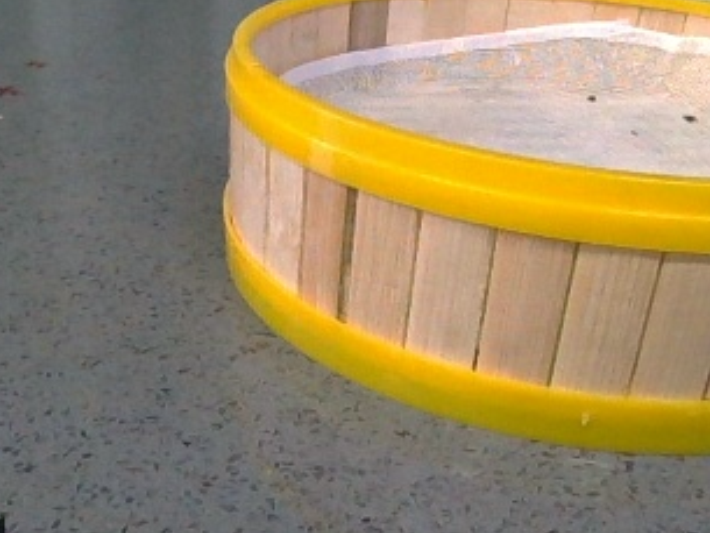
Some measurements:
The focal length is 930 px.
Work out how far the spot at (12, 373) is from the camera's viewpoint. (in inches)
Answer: 9.3 inches
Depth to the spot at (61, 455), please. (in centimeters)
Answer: 20.9 centimeters
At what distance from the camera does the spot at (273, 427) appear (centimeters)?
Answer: 22.4 centimeters
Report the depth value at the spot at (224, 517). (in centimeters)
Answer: 19.4 centimeters
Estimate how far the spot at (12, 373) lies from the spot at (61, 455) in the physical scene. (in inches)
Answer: 1.5 inches
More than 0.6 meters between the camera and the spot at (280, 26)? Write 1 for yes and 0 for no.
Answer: 0
